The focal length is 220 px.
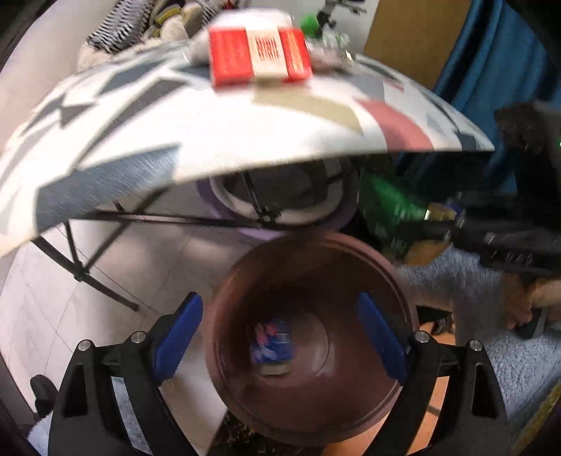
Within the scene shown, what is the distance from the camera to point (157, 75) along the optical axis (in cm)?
17.2

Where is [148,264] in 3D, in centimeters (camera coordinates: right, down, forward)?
(-38.8, 9.2, 55.2)

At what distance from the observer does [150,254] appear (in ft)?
1.867

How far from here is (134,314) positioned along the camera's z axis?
18.46 inches

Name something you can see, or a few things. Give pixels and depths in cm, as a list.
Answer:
- brown round bin (316, 246): 27.7 cm
- blue milk carton (272, 342): 38.7 cm

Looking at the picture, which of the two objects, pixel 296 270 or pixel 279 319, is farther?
pixel 279 319

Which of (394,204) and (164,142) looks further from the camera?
(394,204)

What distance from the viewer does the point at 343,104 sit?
0.524 ft

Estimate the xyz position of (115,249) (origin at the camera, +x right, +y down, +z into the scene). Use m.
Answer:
(-0.534, 0.053, 0.553)

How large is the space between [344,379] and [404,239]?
1.052ft

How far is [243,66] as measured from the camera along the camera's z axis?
13.1cm

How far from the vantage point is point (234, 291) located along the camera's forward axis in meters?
0.243

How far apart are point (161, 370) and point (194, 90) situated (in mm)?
194

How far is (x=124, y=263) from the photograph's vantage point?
53.6cm

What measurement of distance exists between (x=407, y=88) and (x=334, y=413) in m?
0.568

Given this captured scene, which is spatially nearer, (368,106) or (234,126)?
(234,126)

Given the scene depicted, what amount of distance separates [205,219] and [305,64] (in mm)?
236

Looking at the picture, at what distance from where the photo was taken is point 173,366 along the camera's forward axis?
0.071m
